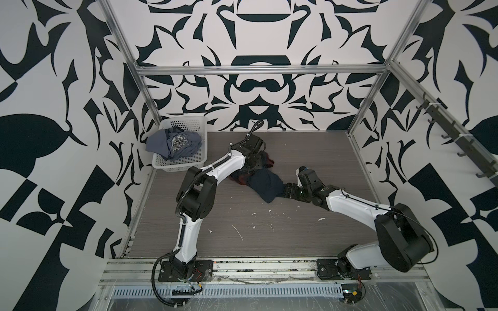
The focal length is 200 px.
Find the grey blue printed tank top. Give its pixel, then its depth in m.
(175, 143), 1.071 m
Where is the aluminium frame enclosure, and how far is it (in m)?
(138, 70), 0.941 m
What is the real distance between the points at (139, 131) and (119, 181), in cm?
27.7
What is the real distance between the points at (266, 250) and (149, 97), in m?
0.96
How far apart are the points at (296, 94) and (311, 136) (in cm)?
31.3
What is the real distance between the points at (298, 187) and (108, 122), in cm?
81.8
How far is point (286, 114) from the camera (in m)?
1.19
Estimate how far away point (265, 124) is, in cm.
123.5
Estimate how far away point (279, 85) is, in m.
1.04
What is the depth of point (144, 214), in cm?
91.4
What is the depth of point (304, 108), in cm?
116.1
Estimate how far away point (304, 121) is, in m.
1.23
